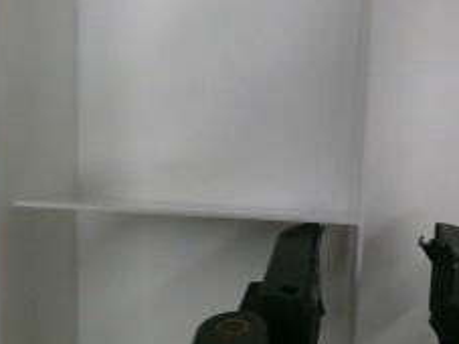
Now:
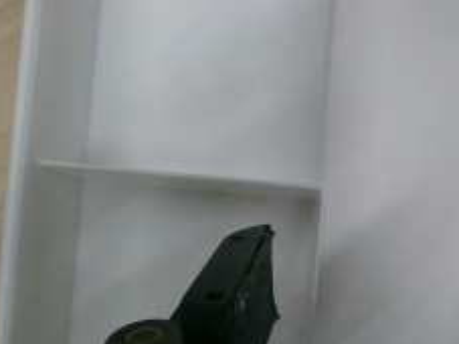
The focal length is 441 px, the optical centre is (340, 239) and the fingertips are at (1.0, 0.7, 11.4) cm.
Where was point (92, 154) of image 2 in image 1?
[84, 179]
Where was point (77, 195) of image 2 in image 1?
[72, 226]
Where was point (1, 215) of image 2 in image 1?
out of view
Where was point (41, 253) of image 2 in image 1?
[32, 302]
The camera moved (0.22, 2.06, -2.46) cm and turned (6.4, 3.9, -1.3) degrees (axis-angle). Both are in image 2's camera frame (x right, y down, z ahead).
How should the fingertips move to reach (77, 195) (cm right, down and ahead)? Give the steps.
Same point in image 1: (72, 226)
Lens distortion: small
Without the rotation = (72, 226) rotated by (-6.4, -3.9, 1.3) degrees = (28, 269)
Disparity in y = 269 − 195 = 74 px
Pixels from centre = 269 − 239 = 30 px
Depth = (focal length × move down − pixels from centre × move ahead) ÷ disparity = (441 × 2.06 − 30 × (-2.46)) ÷ 74 = (908.46 − (-73.8)) ÷ 74 = 982.26 ÷ 74 = 13.3 cm
Right of the camera = (x − centre x) × depth ÷ focal length = (77 − 340) × 13.3 ÷ 441 = -7.9 cm
Down from the camera = (y − centre y) × depth ÷ focal length = (195 − 239) × 13.3 ÷ 441 = -1.3 cm
Offset = (right, down, depth) − fingertips = (-7.9, -1.3, 13.3) − (1.0, 0.7, 11.4) = (-8.9, -2.0, 1.9) cm
Between the fingers? no
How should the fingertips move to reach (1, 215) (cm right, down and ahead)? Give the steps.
Same point in image 1: out of view, so can't triangulate
Depth by eye ≈ 13.8 cm
Right of the camera ≈ -10.8 cm
Down from the camera ≈ -0.8 cm
Offset = (right, down, depth) − fingertips = (-10.8, -0.8, 13.8) − (1.0, 0.7, 11.4) = (-11.8, -1.5, 2.4) cm
Between the fingers? no
